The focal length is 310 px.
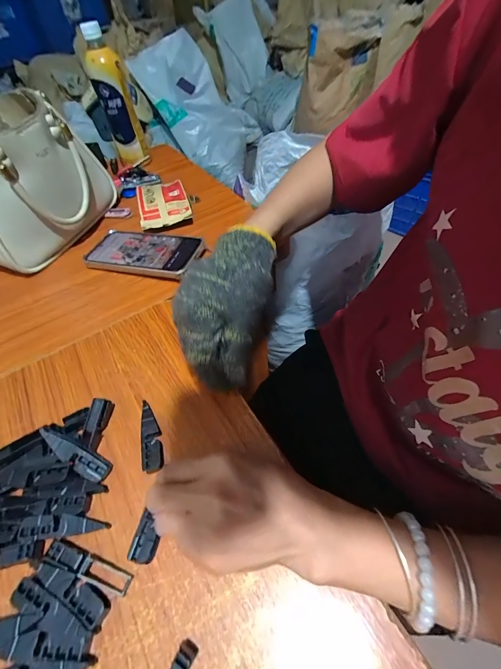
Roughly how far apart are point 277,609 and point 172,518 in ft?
0.326

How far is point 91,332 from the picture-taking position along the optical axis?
1.221 ft

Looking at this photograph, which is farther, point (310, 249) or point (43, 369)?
point (310, 249)

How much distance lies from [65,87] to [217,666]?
2.154m

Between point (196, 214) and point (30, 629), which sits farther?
point (196, 214)

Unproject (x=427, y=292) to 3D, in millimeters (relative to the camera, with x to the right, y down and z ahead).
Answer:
(152, -36, 261)

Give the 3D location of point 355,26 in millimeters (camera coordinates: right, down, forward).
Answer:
(432, -1261, 1252)

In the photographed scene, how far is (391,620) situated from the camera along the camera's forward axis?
199 millimetres

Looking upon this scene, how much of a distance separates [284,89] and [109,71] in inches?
63.19

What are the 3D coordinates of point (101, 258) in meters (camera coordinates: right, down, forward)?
(-0.214, -0.109, 0.439)

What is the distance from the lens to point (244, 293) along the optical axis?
0.814 feet

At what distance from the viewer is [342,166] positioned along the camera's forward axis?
29.2 cm

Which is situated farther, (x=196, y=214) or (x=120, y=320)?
(x=196, y=214)

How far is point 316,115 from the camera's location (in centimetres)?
135.8

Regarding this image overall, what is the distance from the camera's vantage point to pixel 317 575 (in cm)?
18.8

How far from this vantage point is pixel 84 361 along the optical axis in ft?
1.132

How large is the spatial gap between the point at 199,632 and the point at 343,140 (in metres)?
0.420

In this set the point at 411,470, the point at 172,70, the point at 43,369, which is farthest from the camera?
the point at 172,70

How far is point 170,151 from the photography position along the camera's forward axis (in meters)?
0.699

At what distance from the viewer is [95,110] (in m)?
0.766

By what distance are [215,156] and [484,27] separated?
1.743 meters

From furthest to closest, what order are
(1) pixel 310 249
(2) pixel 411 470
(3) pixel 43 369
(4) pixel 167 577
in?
(1) pixel 310 249
(3) pixel 43 369
(2) pixel 411 470
(4) pixel 167 577

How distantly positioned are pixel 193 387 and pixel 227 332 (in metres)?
0.087
